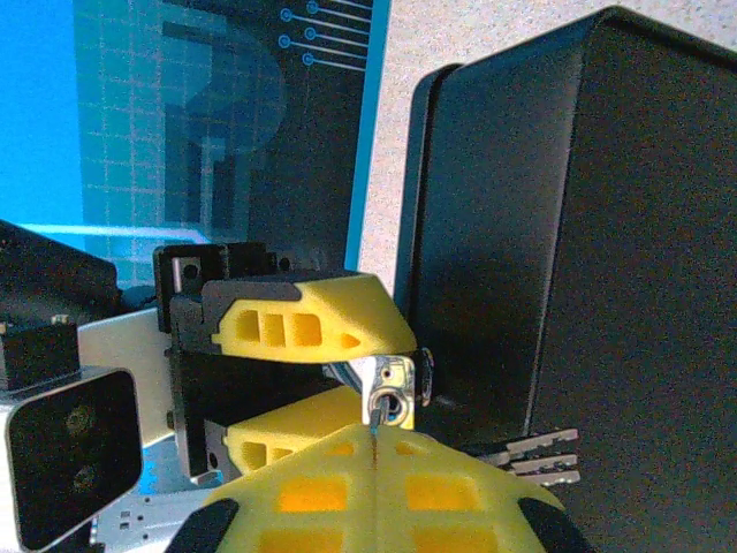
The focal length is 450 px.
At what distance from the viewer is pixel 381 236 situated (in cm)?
65.3

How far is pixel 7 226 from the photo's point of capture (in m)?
0.194

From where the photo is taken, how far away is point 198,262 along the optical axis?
18.0cm

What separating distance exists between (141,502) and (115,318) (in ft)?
1.210

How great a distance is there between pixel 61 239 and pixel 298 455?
2.405 ft

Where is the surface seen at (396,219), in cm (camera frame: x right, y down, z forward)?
(3.6, -8.3, 60.9)

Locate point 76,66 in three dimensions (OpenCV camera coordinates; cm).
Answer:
(-39.8, -29.1, 60.5)

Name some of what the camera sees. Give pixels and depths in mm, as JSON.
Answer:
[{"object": "padlock", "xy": [390, 389], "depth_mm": 127}]

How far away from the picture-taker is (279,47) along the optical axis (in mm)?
687

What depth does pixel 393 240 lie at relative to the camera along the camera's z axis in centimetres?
61.5

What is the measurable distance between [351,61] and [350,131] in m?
0.110

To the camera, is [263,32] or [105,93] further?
[263,32]

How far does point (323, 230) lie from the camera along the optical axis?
2.615 ft

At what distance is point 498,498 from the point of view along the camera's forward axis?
6.3cm

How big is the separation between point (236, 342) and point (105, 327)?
5.2 centimetres

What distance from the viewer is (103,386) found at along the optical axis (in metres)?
0.141

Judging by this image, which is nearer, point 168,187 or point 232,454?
point 232,454

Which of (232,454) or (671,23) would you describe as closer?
(232,454)
